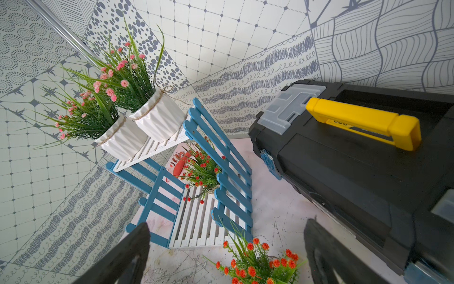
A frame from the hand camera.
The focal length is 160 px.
Which way is the yellow handle at (371, 122) from the hand, and how far along each of the hand's axes (millimetres)? No need to be exact.
167 mm right, 22 mm up, 110 mm forward
How far ahead, along the approach direction, is the jute twine at (123, 121) from the gripper fingers (millimetres)? No need to be exact.
about 300 mm
The jute twine at (123, 121) sits on which side of the fingers, left or right?
left
